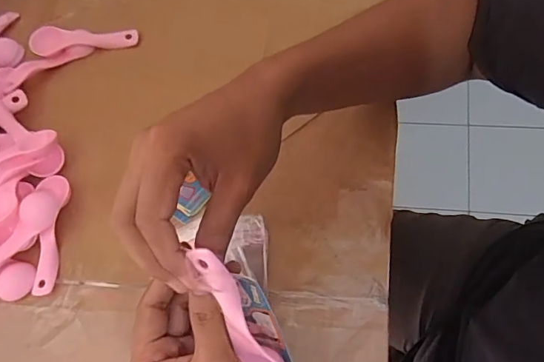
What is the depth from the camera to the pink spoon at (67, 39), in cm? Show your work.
Opposite edges: (28, 41), (138, 41)
Physical size across the view ≈ 12.0 cm
Size in the image = 138 − 28 = 110 px
Focal length ≈ 460 px
Distance from the camera = focal length × physical size ÷ size in the image = 460 × 12.0 ÷ 110 = 50.2 cm
